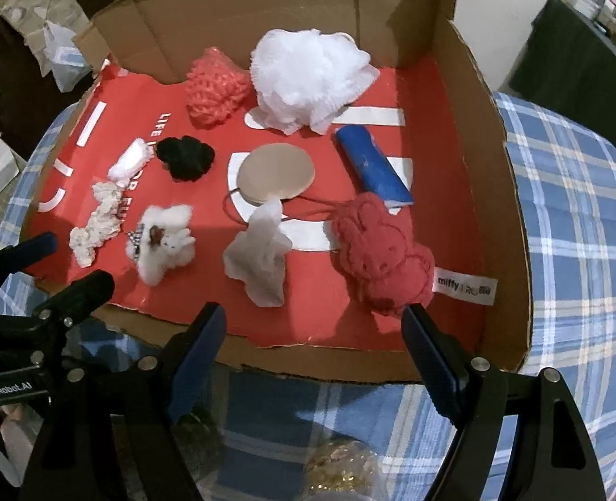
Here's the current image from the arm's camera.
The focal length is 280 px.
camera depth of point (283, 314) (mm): 162
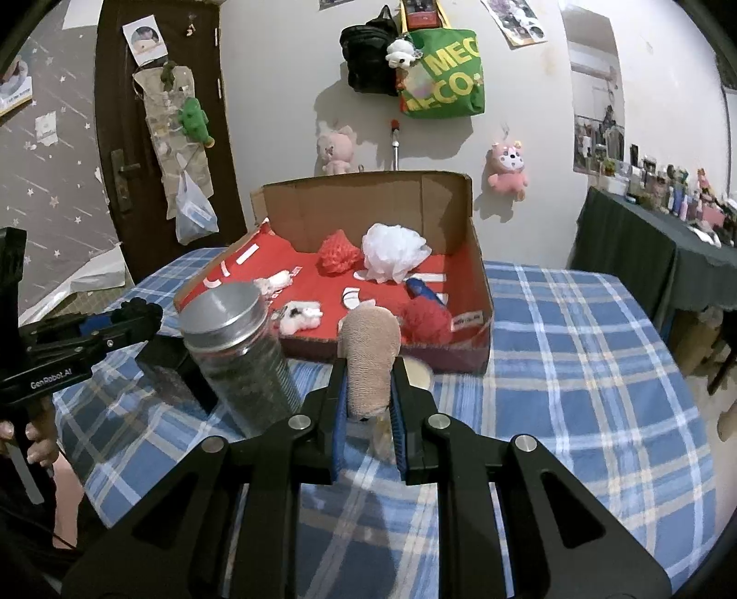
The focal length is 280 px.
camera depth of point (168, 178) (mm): 964
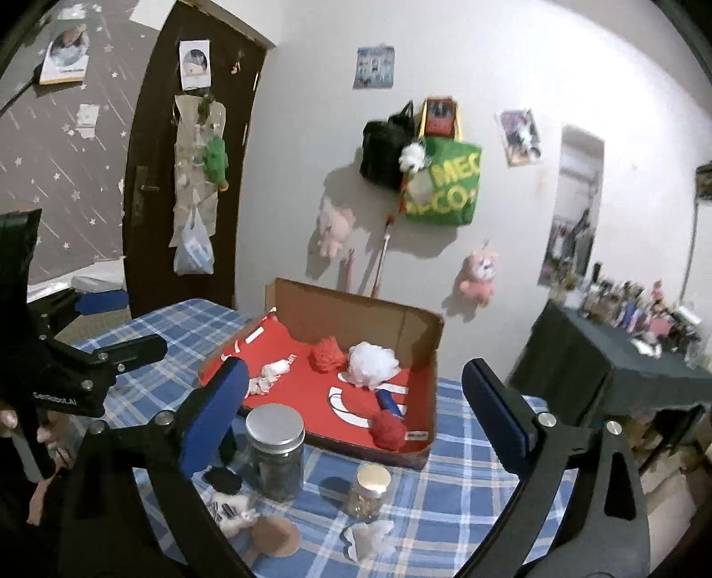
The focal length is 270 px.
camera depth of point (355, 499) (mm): 230
